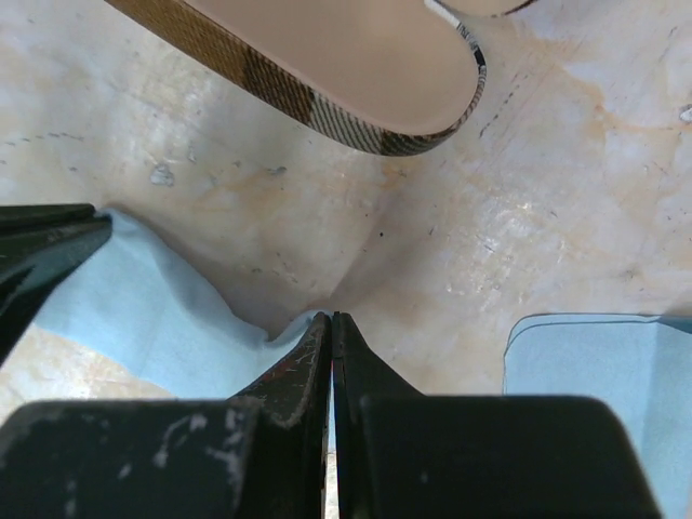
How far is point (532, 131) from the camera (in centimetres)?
12.9

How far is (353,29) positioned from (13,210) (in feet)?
0.360

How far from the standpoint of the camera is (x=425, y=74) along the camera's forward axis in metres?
0.100

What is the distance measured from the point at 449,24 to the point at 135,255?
0.434ft

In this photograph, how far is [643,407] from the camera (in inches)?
5.84

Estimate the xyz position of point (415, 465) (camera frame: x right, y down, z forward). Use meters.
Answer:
(0.005, 0.015, 0.031)

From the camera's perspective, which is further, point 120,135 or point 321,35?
point 120,135

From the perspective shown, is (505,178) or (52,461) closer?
(52,461)

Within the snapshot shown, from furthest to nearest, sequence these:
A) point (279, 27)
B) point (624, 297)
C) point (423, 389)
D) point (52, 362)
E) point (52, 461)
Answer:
point (52, 362) → point (423, 389) → point (624, 297) → point (279, 27) → point (52, 461)

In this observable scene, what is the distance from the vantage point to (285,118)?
0.456 feet

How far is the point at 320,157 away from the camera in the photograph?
0.464 ft

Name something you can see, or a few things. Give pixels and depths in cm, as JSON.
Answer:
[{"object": "cloth", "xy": [141, 314], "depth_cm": 16.7}]

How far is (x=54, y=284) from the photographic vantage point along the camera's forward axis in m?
0.144

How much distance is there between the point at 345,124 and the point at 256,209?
0.073 m

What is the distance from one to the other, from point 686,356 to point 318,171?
0.438 feet

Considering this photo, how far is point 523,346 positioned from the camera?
150mm

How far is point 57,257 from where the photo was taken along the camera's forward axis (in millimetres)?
133

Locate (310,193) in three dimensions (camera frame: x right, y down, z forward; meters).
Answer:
(-0.012, -0.024, 0.146)
